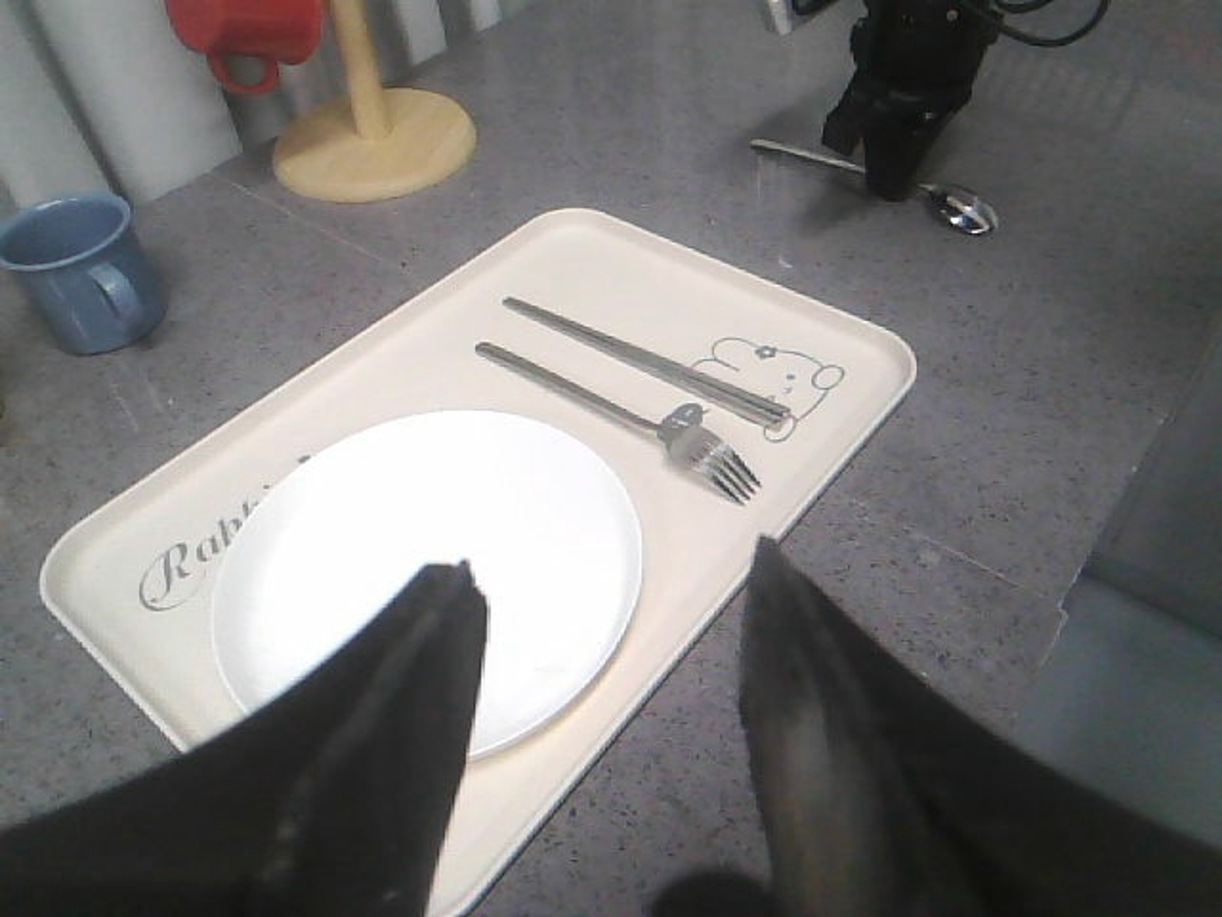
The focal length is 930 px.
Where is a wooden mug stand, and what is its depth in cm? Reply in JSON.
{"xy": [373, 144], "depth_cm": 69.1}
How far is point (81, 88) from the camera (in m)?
0.622
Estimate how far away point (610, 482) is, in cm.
43.2
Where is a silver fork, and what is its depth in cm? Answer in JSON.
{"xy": [611, 400], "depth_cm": 49.8}
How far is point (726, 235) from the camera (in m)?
0.602
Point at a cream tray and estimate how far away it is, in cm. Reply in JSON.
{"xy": [841, 344], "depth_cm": 51.7}
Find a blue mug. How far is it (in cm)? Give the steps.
Location: (77, 268)
Opposite edges: (51, 201), (110, 350)
Size in the image = √((110 − 51)² + (350 − 201)²) = 160 px
Physical size ≈ 9.2 cm
Distance = focal length × physical size / size in the image = 930 × 9.2 / 160 = 53.5 cm
